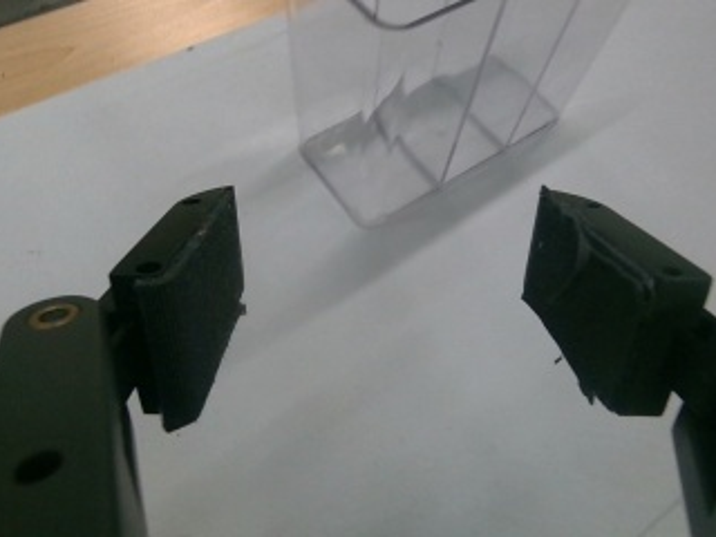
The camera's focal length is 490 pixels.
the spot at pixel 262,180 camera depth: 22cm
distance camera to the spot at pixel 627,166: 23cm
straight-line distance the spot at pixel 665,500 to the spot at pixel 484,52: 17cm
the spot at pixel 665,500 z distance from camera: 17cm
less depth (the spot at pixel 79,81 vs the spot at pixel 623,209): the spot at pixel 623,209
